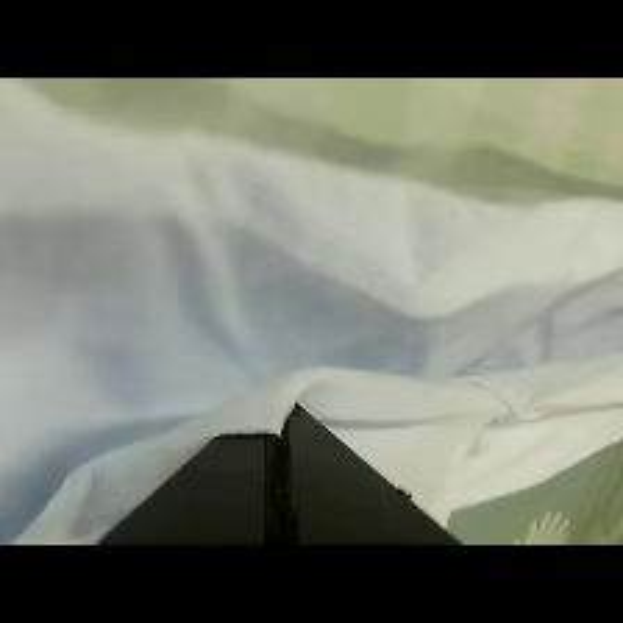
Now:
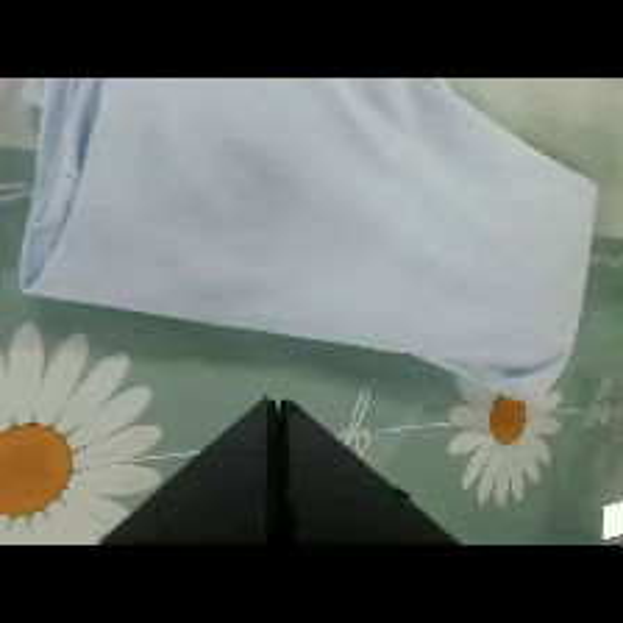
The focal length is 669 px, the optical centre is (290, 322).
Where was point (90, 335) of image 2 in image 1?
out of view
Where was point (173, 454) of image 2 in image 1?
out of view
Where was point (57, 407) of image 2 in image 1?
out of view
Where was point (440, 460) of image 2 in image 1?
out of view
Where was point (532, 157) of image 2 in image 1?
out of view
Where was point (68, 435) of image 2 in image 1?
out of view
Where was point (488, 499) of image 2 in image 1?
out of view
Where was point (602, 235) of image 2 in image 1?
out of view
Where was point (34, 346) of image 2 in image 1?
out of view
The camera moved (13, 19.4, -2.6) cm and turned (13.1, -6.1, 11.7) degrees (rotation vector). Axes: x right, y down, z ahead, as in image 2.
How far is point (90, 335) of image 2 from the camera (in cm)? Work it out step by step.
Match in image 1: out of view, so can't triangulate
Depth by eye ≈ 28.5 cm
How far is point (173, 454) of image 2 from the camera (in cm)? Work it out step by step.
Match in image 1: out of view, so can't triangulate
Depth by eye ≈ 30.9 cm
